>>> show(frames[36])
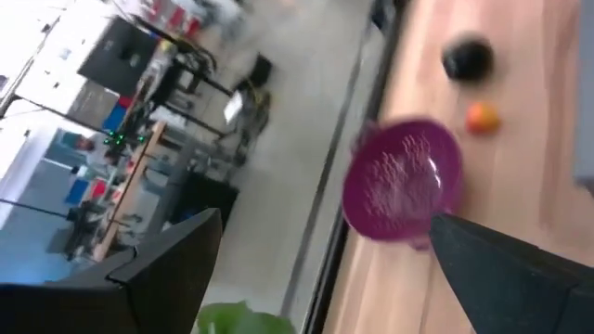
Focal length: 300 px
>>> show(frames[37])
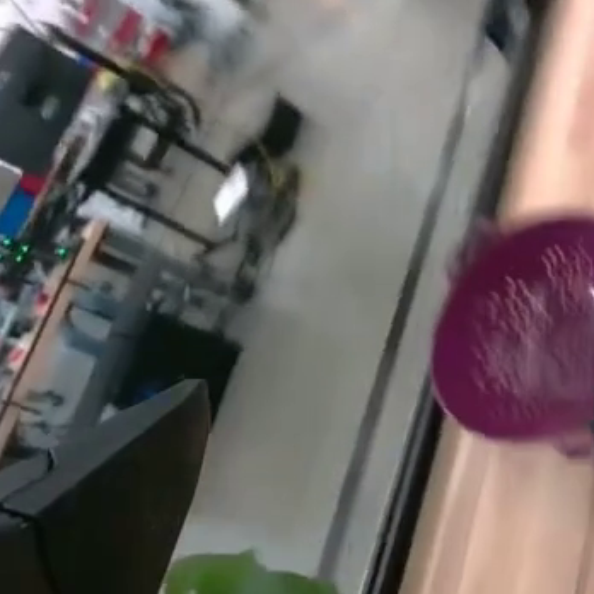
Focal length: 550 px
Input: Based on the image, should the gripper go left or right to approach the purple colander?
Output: right
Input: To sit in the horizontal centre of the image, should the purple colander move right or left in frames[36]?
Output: left
